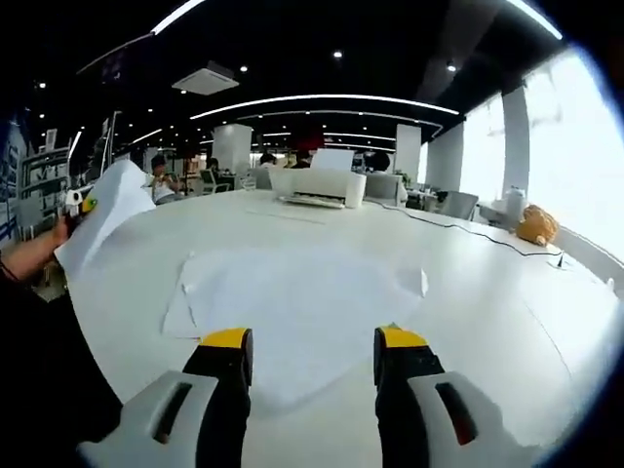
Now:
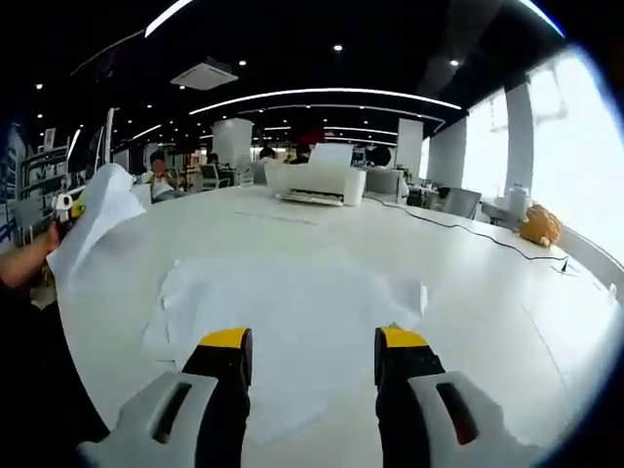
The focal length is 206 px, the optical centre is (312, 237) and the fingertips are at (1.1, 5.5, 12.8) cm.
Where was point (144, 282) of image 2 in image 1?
[158, 273]
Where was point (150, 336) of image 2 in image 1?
[171, 319]
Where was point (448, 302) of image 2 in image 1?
[447, 295]
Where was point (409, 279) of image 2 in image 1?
[410, 269]
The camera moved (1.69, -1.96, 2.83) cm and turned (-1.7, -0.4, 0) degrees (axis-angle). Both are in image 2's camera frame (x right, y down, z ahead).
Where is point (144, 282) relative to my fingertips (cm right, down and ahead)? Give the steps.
Match in image 1: (158, 273)
Lens distortion: too large to triangulate
Estimated depth: about 21.9 cm
Right of the camera: about -24.2 cm
Down from the camera: about 6.5 cm
From the fingertips = (right, down, depth) - fingertips = (-24.2, 6.5, 21.9) - (1.1, 5.5, 12.8) = (-25.3, 1.0, 9.1) cm
Between the fingers? no
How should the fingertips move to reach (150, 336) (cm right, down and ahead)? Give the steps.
Match in image 1: (171, 319)
Lens distortion: too large to triangulate
Estimated depth: about 13.9 cm
Right of the camera: about -16.1 cm
Down from the camera: about 9.9 cm
From the fingertips = (right, down, depth) - fingertips = (-16.1, 9.9, 13.9) - (1.1, 5.5, 12.8) = (-17.2, 4.4, 1.1) cm
Between the fingers? no
